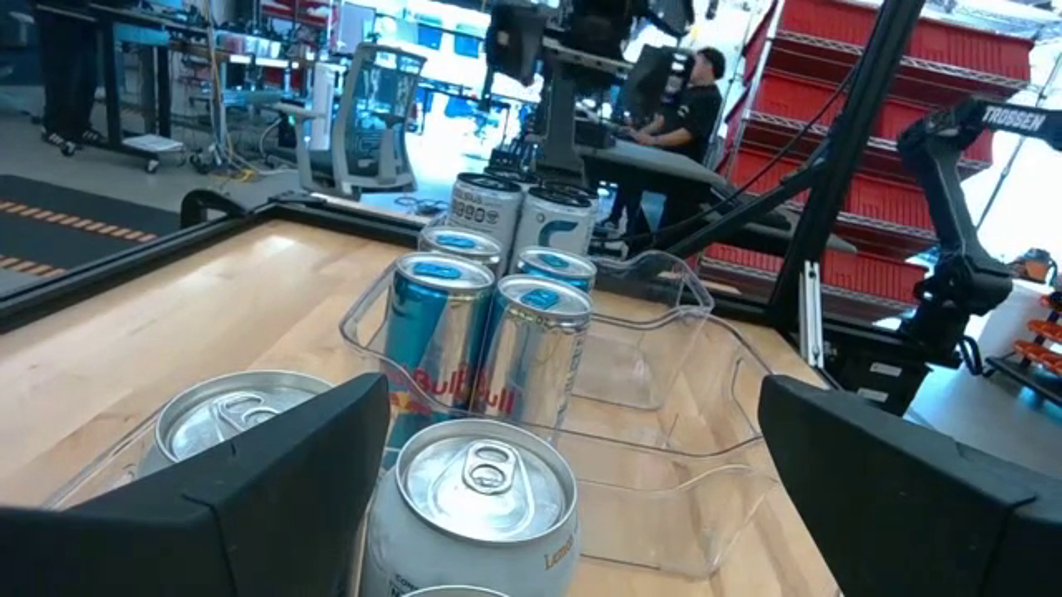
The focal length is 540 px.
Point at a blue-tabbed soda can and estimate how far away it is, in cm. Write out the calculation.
Pixel: (555, 264)
Edge pixels: (518, 255), (595, 277)
Apparent span = √((595 − 518)² + (277 − 255)²) = 80 px
True span ≈ 5.0 cm
Depth = focal length × true span / apparent span = 540 × 5.0 / 80 = 33.8 cm
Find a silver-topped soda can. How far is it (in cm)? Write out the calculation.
Pixel: (540, 312)
Edge pixels: (484, 339), (578, 360)
Apparent span = √((578 − 484)² + (360 − 339)²) = 96 px
True span ≈ 5.2 cm
Depth = focal length × true span / apparent span = 540 × 5.2 / 96 = 29.2 cm
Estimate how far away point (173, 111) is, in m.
3.728
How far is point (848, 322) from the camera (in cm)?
71.6
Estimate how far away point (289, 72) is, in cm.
369.6
